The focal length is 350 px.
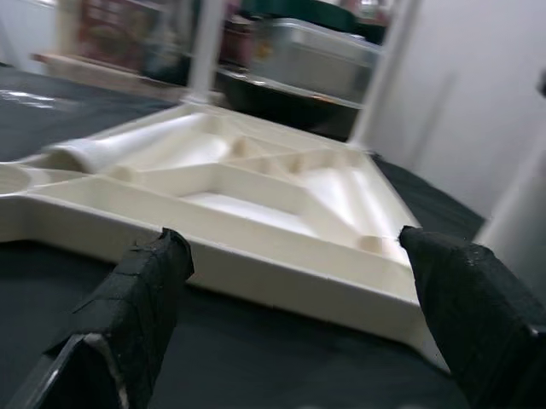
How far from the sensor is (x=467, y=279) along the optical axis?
75mm

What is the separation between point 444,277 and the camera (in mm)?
83

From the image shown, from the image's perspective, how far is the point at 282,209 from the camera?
1.186 ft

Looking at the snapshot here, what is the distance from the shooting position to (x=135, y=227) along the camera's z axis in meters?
0.185

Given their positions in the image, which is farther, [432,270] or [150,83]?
[150,83]

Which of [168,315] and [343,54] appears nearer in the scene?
[168,315]

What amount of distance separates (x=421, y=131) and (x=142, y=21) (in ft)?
2.692

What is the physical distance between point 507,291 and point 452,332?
0.055 ft

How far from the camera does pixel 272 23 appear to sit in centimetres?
87.1

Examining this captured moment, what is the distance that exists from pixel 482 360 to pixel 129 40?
115.7 centimetres

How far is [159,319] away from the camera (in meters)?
0.081

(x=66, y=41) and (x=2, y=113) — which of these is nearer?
(x=2, y=113)

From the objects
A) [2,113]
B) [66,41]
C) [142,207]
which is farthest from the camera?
[66,41]

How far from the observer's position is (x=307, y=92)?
848mm

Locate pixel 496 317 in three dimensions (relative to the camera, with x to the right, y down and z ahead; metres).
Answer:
(0.042, 0.022, 0.066)

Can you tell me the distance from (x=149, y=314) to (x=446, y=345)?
0.221 ft

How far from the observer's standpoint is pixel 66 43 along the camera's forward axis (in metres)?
1.001

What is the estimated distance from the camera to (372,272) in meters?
0.221

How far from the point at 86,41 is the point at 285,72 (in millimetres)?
589

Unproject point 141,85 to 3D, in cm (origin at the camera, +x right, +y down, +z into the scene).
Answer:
(-40.2, -34.6, 102.7)

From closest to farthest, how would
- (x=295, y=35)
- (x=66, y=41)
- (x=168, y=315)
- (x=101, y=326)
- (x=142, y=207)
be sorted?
(x=101, y=326)
(x=168, y=315)
(x=142, y=207)
(x=295, y=35)
(x=66, y=41)

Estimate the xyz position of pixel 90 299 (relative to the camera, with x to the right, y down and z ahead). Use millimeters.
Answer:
(-36, 19, 66)
